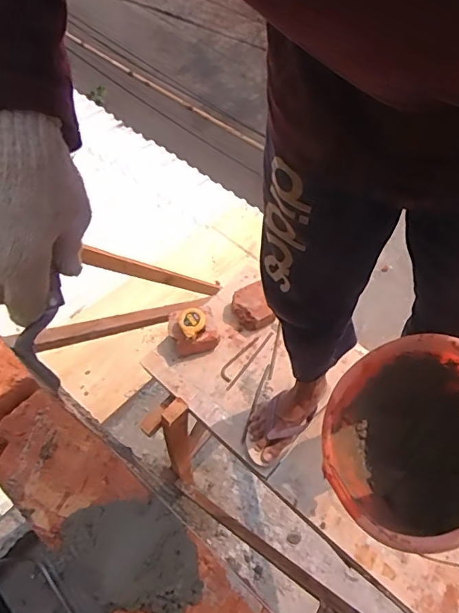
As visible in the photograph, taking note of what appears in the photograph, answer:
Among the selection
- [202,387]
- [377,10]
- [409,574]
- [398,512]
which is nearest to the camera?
[377,10]

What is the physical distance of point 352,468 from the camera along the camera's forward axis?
59.6 cm

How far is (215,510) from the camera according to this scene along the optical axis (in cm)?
166.4

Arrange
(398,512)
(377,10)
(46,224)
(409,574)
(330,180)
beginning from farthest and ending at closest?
(409,574) → (398,512) → (330,180) → (46,224) → (377,10)

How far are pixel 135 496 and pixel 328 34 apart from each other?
463 millimetres

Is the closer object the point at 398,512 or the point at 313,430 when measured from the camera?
the point at 398,512

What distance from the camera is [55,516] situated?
0.51 m

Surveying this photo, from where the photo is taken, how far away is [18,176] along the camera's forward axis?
0.968 feet

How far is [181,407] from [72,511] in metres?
0.57

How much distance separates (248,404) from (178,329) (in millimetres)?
244

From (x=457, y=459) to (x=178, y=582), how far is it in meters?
0.38

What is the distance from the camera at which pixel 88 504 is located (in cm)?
51.2

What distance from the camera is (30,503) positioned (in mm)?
511

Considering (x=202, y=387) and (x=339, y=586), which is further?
(x=339, y=586)

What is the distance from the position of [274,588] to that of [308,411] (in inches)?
49.67

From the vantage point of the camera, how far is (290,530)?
2.04 m

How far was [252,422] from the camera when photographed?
107.5cm

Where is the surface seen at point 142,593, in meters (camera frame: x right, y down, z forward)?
(-0.083, 0.275, 0.456)

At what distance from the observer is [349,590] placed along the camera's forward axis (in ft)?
6.31

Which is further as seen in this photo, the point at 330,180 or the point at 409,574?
the point at 409,574

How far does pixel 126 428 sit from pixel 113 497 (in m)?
1.88

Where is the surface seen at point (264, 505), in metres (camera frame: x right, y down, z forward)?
(0.156, 0.888, 2.108)

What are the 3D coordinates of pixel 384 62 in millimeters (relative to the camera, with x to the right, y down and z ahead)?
(84, -132, 261)
